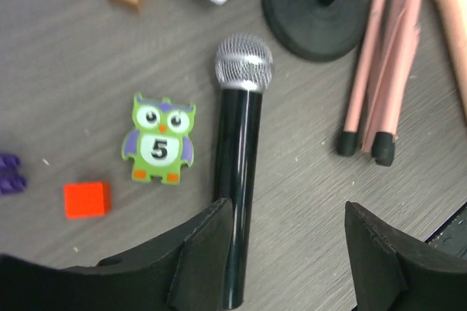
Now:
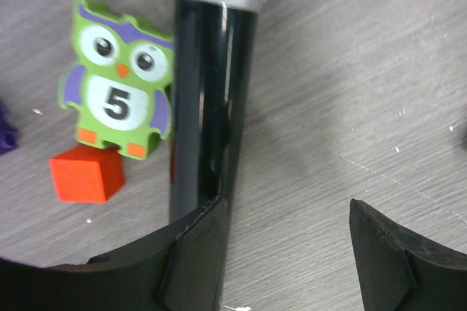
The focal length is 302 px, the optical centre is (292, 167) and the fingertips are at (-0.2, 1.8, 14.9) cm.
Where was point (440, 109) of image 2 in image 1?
[313, 132]
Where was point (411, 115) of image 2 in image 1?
[299, 138]
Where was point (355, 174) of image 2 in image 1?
[275, 179]
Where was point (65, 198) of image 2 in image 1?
[74, 215]
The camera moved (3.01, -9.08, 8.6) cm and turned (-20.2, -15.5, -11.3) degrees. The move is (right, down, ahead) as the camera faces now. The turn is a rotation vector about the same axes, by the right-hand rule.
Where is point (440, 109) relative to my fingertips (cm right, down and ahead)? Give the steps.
Same point in image 1: (313, 132)
Lens distortion: small
Without the rotation = (313, 132) rotated by (20.2, 15.5, 11.3) degrees = (426, 23)
Parallax in y = 23 - 109 = -86 px
Pixels from centre = 23 - 167 = -144 px
Depth = (focal length × move down - pixels from centre × move ahead) / parallax = (302 × (-9.08) - (-144) × 8.6) / (-86) = (-2742.16 - (-1238.4)) / (-86) = -1503.76 / (-86) = 17.5 cm
Right of the camera = (x - centre x) × depth / focal length = (440 - 292) × 17.5 / 302 = 8.6 cm
Down from the camera = (y - centre y) × depth / focal length = (109 - 167) × 17.5 / 302 = -3.4 cm
Offset = (right, down, depth) - fingertips = (8.6, -3.4, 17.5) - (-0.2, 1.8, 14.9) = (8.8, -5.2, 2.6) cm
If I closed now, would that point be between the fingertips? no
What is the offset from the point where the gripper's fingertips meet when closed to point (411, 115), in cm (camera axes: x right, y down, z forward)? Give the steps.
Same point in image 1: (299, 138)
Lens distortion: small
Without the rotation = (299, 138) rotated by (20.2, 15.5, 11.3) degrees = (407, 29)
Parallax in y = 29 - 115 = -86 px
Pixels from centre = 29 - 167 = -138 px
Depth = (focal length × move down - pixels from centre × move ahead) / parallax = (302 × (-9.08) - (-138) × 8.6) / (-86) = (-2742.16 - (-1186.8)) / (-86) = -1555.36 / (-86) = 18.1 cm
Right of the camera = (x - centre x) × depth / focal length = (411 - 292) × 18.1 / 302 = 7.1 cm
Down from the camera = (y - centre y) × depth / focal length = (115 - 167) × 18.1 / 302 = -3.1 cm
Offset = (right, down, depth) - fingertips = (7.1, -3.1, 18.1) - (-0.2, 1.8, 14.9) = (7.3, -4.9, 3.2) cm
If I closed now, would that point be between the fingertips? no
